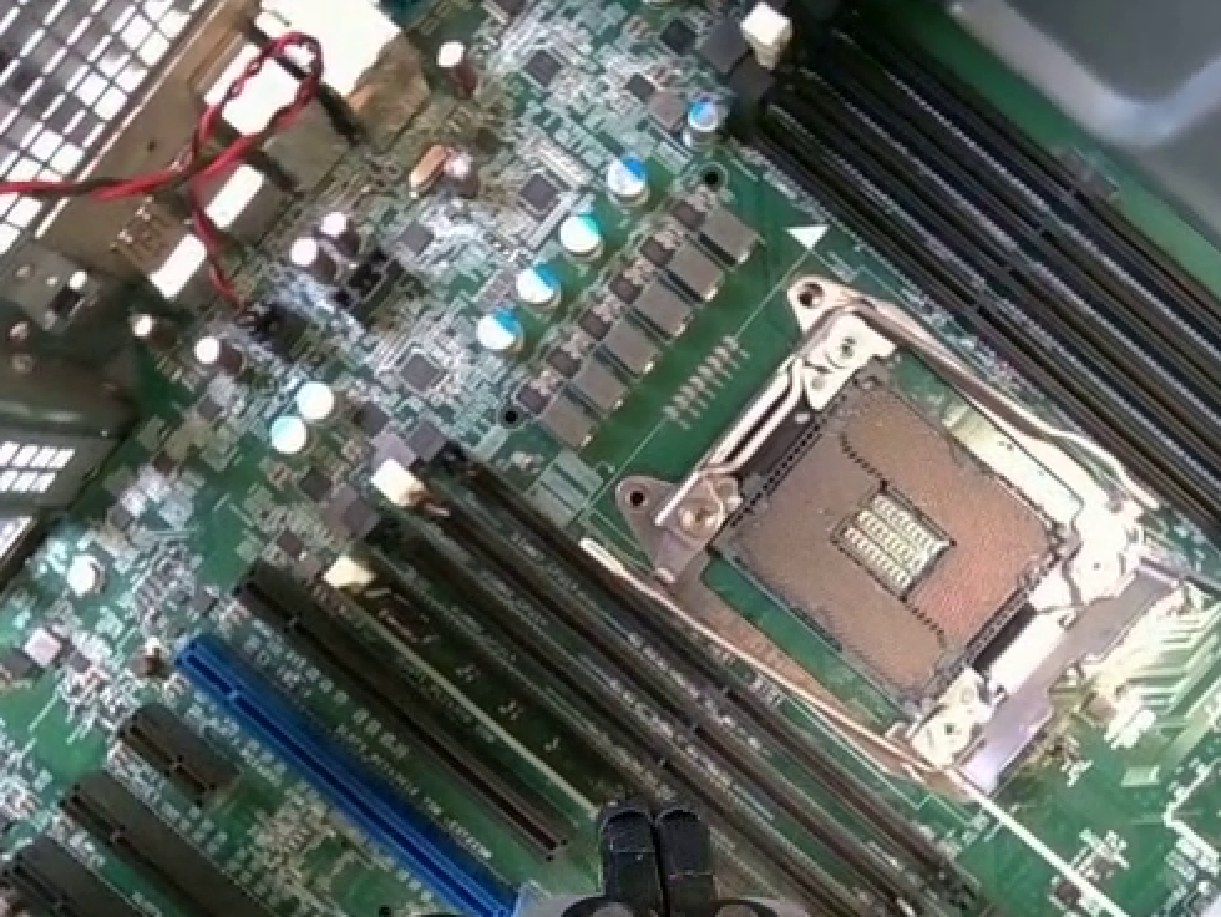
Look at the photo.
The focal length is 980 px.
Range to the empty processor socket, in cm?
20.7

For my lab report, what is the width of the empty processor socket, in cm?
5.7

